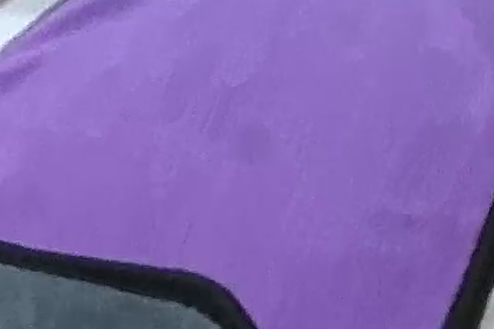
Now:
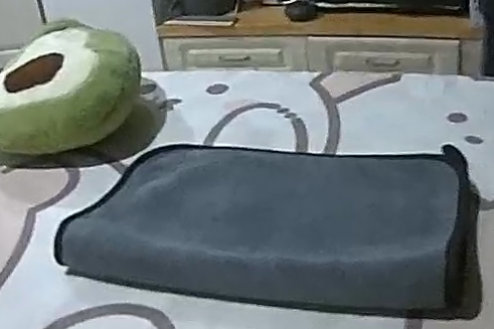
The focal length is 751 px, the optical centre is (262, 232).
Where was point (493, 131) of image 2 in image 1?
out of view
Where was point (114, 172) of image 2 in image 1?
out of view
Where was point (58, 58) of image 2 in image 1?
out of view
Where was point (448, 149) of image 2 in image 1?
out of view
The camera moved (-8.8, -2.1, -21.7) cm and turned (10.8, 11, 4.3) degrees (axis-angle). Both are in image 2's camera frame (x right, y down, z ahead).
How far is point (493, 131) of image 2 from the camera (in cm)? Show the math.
In image 1: out of view, so can't triangulate
Depth by eye ≈ 66.8 cm
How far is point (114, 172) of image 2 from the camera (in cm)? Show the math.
In image 1: out of view, so can't triangulate
Depth by eye ≈ 67.9 cm
